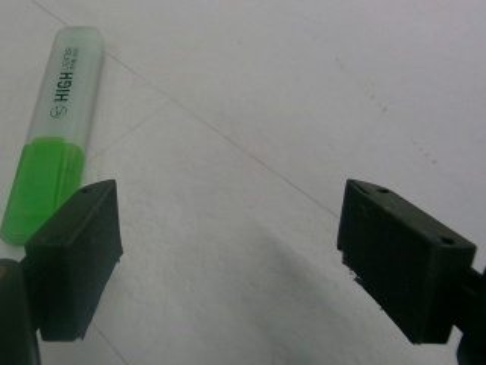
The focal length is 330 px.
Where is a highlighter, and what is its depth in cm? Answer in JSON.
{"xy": [56, 130], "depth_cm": 13.8}
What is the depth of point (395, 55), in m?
0.191
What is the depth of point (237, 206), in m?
0.138
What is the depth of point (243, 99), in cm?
16.9
